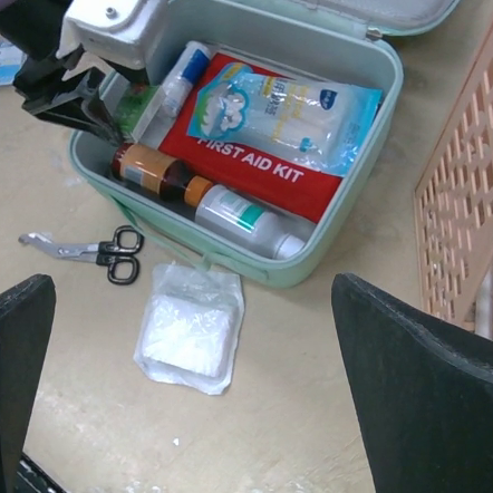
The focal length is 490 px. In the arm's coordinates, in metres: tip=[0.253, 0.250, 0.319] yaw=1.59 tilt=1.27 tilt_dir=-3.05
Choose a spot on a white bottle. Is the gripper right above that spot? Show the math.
White bottle: at (183, 77)
Spot straight below the gripper: (281, 372)
Gap right in the picture ≈ -0.077 m
Gap up in the picture ≈ 0.295 m
Picture right, in the arm's axes = (cos(yaw), sin(yaw)) = (cos(1.59), sin(1.59)) = (-0.019, 1.000)
Picture up, in the arm's axes = (-sin(yaw), cos(yaw)) = (-1.000, -0.019)
Move = gap right × picture right + gap up × picture up = -0.077 × (-0.019, 1.000) + 0.295 × (-1.000, -0.019) = (-0.294, -0.083) m
Goal = tip + move = (0.253, 0.250) + (-0.294, -0.083) = (-0.041, 0.167) m
Distance to move = √((-0.294)² + (-0.083)²) = 0.305 m
Lined up (within 0.02 m)? 0.305 ≥ 0.02, so no
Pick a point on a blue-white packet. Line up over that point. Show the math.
Blue-white packet: at (301, 119)
Spot straight below the gripper: (281, 372)
Gap right in the picture ≈ 0.038 m
Gap up in the picture ≈ 0.225 m
Picture right, in the arm's axes = (cos(yaw), sin(yaw)) = (cos(1.59), sin(1.59)) = (-0.019, 1.000)
Picture up, in the arm's axes = (-sin(yaw), cos(yaw)) = (-1.000, -0.019)
Move = gap right × picture right + gap up × picture up = 0.038 × (-0.019, 1.000) + 0.225 × (-1.000, -0.019) = (-0.226, 0.034) m
Goal = tip + move = (0.253, 0.250) + (-0.226, 0.034) = (0.027, 0.284) m
Distance to move = √((-0.226)² + 0.034²) = 0.229 m
Lined up before the move (within 0.02 m)? 0.229 ≥ 0.02, so no
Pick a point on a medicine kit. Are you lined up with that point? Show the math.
Medicine kit: at (298, 32)
Spot straight below the gripper: (281, 372)
Gap right in the picture ≈ 0.043 m
Gap up in the picture ≈ 0.299 m
Picture right, in the arm's axes = (cos(yaw), sin(yaw)) = (cos(1.59), sin(1.59)) = (-0.019, 1.000)
Picture up, in the arm's axes = (-sin(yaw), cos(yaw)) = (-1.000, -0.019)
Move = gap right × picture right + gap up × picture up = 0.043 × (-0.019, 1.000) + 0.299 × (-1.000, -0.019) = (-0.300, 0.037) m
Goal = tip + move = (0.253, 0.250) + (-0.300, 0.037) = (-0.047, 0.287) m
Distance to move = √((-0.300)² + 0.037²) = 0.302 m
Lined up (within 0.02 m)? 0.302 ≥ 0.02, so no
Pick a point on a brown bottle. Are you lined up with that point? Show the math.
Brown bottle: at (144, 166)
Spot straight below the gripper: (281, 372)
Gap right in the picture ≈ -0.113 m
Gap up in the picture ≈ 0.188 m
Picture right, in the arm's axes = (cos(yaw), sin(yaw)) = (cos(1.59), sin(1.59)) = (-0.019, 1.000)
Picture up, in the arm's axes = (-sin(yaw), cos(yaw)) = (-1.000, -0.019)
Move = gap right × picture right + gap up × picture up = -0.113 × (-0.019, 1.000) + 0.188 × (-1.000, -0.019) = (-0.186, -0.117) m
Goal = tip + move = (0.253, 0.250) + (-0.186, -0.117) = (0.067, 0.133) m
Distance to move = √((-0.186)² + (-0.117)²) = 0.220 m
Lined up (within 0.02 m)? 0.220 ≥ 0.02, so no
